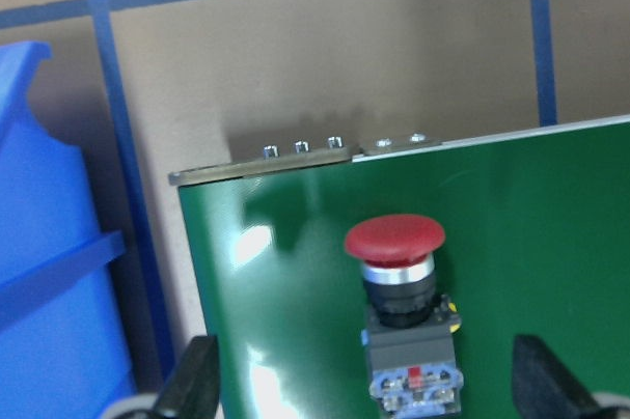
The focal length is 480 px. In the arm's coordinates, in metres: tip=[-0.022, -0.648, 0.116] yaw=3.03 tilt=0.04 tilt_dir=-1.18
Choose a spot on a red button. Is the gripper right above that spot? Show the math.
Red button: pixel (386, 242)
Going straight down, the gripper lands at: (364, 293)
Error right in the picture ≈ 0.009 m
Error up in the picture ≈ 0.024 m
Picture right, in the arm's axes = (cos(yaw), sin(yaw)) = (cos(3.03), sin(3.03)) = (-0.994, 0.111)
Picture up, in the arm's axes = (-sin(yaw), cos(yaw)) = (-0.111, -0.994)
Move = error right · picture right + error up · picture up = 0.009 · (-0.994, 0.111) + 0.024 · (-0.111, -0.994) = (-0.012, -0.023) m
New position = tip + move = (-0.022, -0.648) + (-0.012, -0.023) = (-0.034, -0.671) m
Length of the move = √((-0.012)² + (-0.023)²) = 0.026 m
Lined up (within 0.02 m)? 0.026 ≥ 0.02, so no
